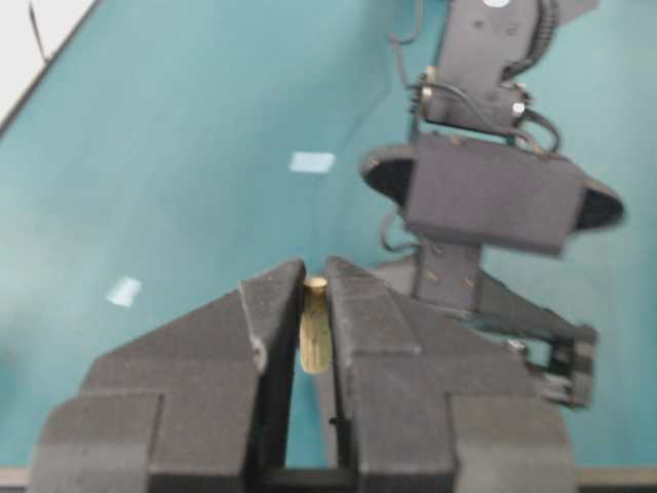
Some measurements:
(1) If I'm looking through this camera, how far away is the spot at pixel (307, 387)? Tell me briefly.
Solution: Close to 35.9 centimetres.
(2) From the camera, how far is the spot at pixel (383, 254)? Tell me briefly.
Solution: The depth is 41.8 centimetres.
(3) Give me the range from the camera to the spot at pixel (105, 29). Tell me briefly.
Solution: It's about 54.5 centimetres away.
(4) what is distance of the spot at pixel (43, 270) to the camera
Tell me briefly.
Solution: The camera is 39.8 centimetres from the spot at pixel (43, 270).
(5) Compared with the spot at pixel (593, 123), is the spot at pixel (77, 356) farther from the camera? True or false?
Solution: false
